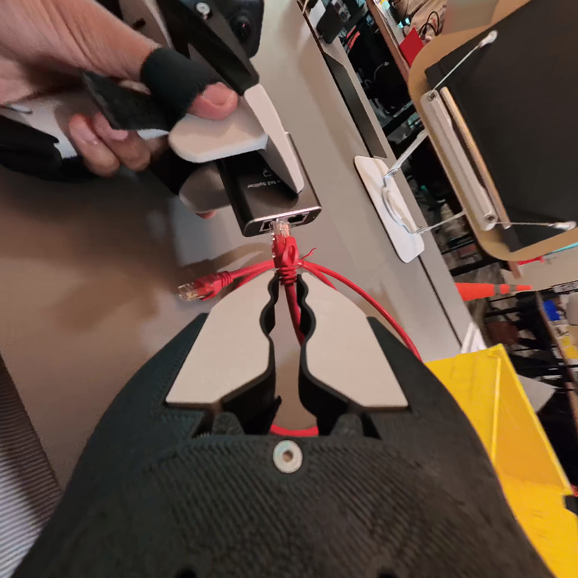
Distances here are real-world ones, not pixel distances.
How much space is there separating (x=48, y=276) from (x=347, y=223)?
33.3 centimetres

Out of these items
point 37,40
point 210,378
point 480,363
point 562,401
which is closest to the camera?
point 210,378

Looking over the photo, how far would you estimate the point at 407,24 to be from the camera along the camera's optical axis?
1806 mm

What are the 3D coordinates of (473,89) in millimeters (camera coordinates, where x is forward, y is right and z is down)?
(331, 252, -272)

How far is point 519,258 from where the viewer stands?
349mm

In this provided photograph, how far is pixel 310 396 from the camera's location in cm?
7.3

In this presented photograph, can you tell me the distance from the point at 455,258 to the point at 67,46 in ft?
14.84

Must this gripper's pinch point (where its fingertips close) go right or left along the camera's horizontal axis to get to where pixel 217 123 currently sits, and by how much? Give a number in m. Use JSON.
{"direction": "left", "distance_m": 0.037}

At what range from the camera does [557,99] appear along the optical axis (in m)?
0.31

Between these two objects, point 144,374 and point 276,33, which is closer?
point 144,374

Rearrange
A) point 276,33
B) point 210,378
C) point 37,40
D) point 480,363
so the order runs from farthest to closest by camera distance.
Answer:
1. point 276,33
2. point 480,363
3. point 37,40
4. point 210,378

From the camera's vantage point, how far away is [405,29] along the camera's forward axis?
181.7cm

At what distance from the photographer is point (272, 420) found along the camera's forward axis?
0.617 feet

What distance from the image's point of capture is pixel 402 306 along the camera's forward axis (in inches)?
15.64

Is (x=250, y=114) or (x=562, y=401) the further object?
(x=562, y=401)

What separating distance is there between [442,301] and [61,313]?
0.62 meters

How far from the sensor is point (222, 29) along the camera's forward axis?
119 mm

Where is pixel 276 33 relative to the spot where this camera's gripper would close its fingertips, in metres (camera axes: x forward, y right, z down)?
(0.264, -0.021, -0.425)

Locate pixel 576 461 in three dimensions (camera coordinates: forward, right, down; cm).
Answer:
(156.5, 185.9, 111.6)

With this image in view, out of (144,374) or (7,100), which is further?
(7,100)

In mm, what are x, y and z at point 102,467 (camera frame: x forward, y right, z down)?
(52, -40, 38)

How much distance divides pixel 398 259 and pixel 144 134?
42.3 cm

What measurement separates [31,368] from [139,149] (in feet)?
0.41

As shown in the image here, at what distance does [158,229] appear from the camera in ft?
0.58

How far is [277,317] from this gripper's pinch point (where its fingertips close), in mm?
86

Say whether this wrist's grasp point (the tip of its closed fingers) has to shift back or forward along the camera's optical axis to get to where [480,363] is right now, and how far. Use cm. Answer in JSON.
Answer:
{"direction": "forward", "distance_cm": 15.3}

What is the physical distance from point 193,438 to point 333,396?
36mm
